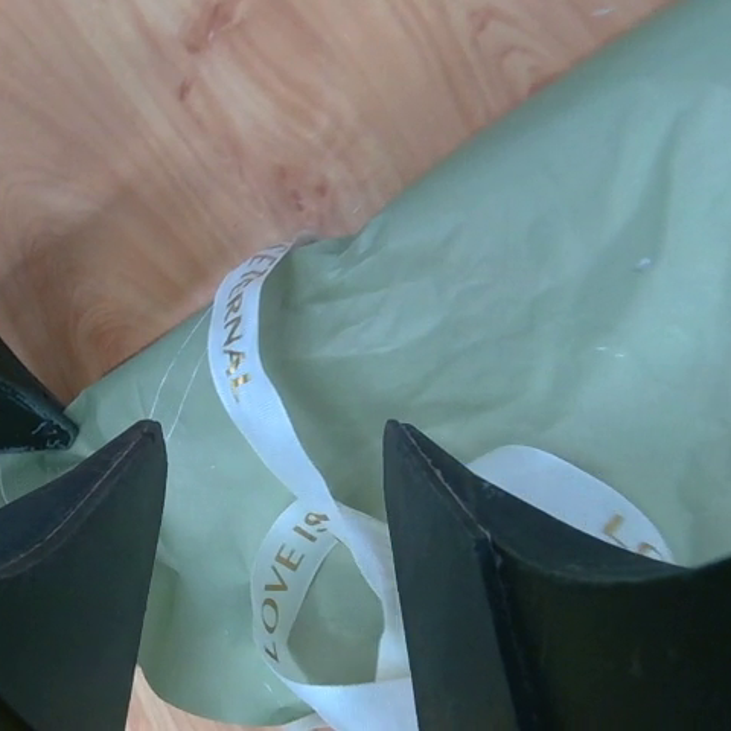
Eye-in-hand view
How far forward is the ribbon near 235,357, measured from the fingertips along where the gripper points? Around 57 mm to go.
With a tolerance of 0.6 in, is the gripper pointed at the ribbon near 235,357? No
